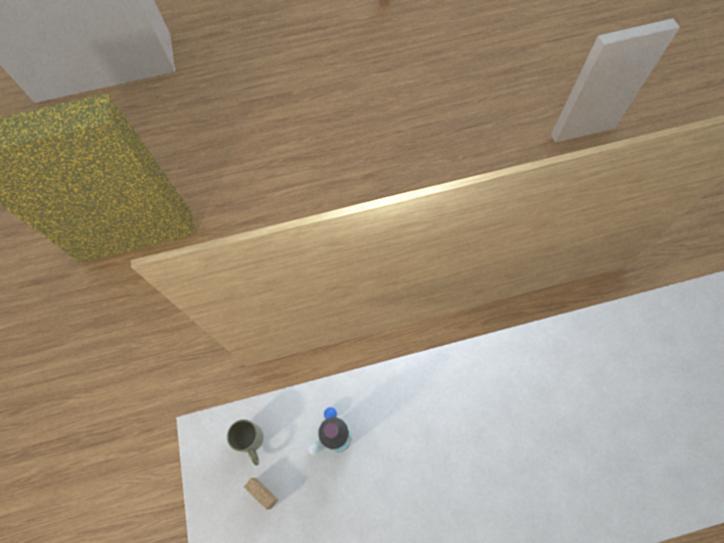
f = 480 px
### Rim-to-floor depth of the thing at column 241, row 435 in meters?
0.068

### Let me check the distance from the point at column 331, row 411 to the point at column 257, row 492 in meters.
0.243

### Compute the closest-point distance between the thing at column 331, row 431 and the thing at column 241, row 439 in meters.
0.149

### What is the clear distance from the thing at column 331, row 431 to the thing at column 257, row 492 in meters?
0.161

